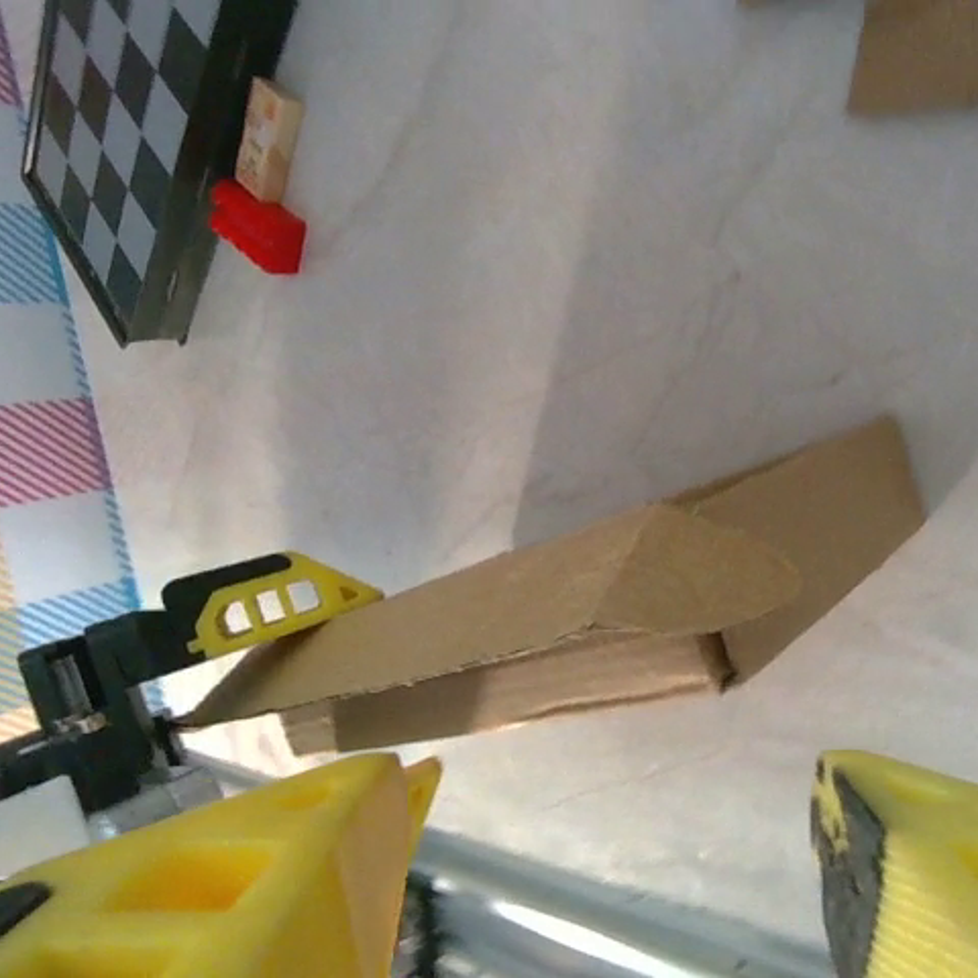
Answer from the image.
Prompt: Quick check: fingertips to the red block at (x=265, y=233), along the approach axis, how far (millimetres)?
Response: 399

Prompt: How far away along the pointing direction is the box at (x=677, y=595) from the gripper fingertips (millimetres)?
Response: 62

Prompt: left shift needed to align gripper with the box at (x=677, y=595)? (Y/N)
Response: N

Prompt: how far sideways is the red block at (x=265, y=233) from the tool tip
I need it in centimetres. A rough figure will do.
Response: left by 19

